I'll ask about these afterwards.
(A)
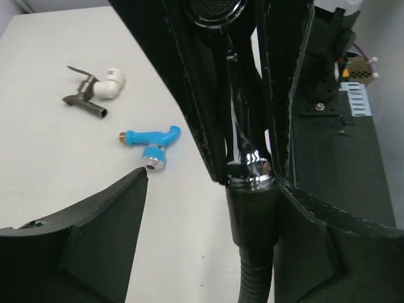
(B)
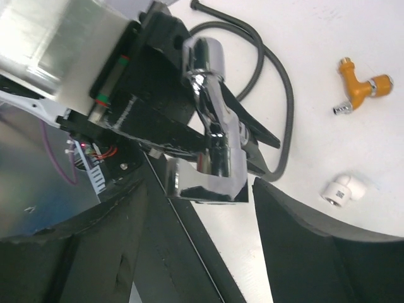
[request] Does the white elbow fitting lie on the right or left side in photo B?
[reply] Right
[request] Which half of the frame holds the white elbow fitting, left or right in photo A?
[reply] Left
